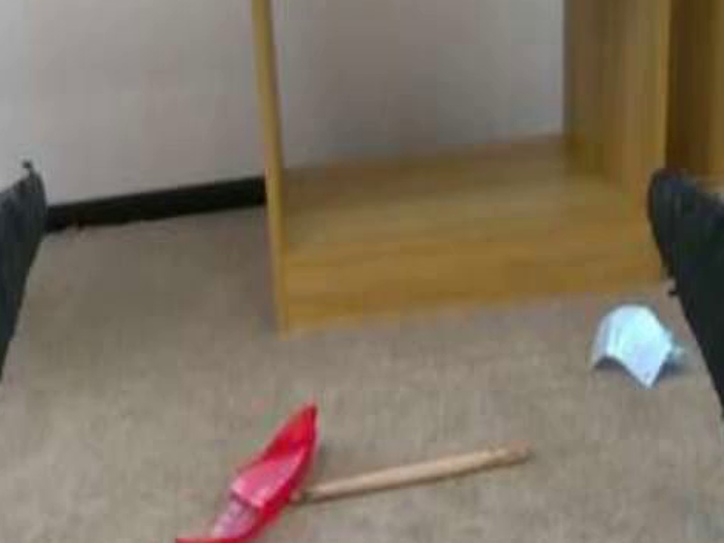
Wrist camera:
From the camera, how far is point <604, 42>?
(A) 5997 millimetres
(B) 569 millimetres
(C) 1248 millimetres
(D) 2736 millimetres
C
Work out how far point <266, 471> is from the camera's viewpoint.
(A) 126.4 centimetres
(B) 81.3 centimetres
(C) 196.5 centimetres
B
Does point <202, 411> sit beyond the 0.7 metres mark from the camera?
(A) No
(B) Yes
B
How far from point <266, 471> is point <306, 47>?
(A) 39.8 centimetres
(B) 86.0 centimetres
B
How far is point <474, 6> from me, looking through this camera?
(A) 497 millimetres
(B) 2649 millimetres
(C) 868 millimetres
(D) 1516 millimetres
D
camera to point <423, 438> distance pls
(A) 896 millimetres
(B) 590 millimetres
A
